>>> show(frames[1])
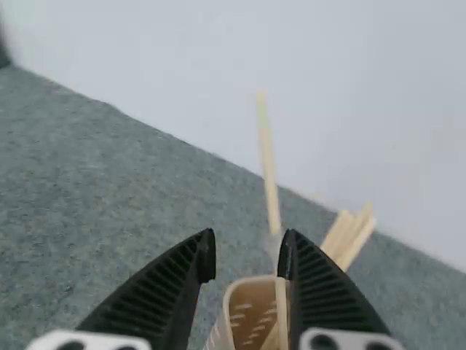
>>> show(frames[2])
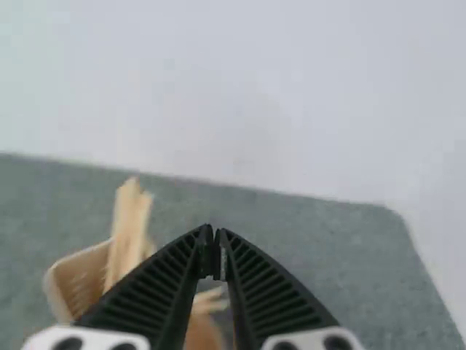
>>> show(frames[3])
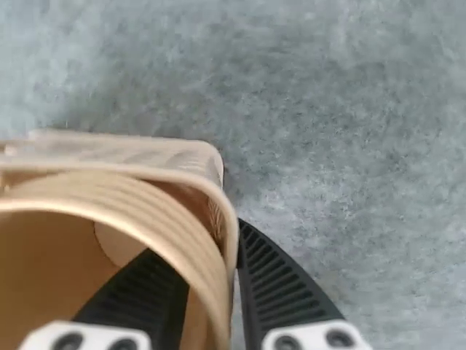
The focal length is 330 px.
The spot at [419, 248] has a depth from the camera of 27.0 cm.
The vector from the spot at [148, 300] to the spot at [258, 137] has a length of 17.7 cm.
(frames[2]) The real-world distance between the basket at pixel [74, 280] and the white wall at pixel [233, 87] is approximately 30.9 cm.
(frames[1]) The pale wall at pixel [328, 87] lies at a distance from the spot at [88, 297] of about 33.9 cm.
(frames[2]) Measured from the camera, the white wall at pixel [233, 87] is 45.9 cm away.
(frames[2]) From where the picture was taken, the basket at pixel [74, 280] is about 26.7 cm away.
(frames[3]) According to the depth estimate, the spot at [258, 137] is 25.0 cm from the camera.
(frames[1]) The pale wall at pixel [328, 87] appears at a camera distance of 38.5 cm.
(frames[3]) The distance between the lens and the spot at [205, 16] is 23.5 cm.
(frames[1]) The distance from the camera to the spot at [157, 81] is 46.0 cm.
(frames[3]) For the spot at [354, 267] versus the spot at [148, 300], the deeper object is the spot at [354, 267].
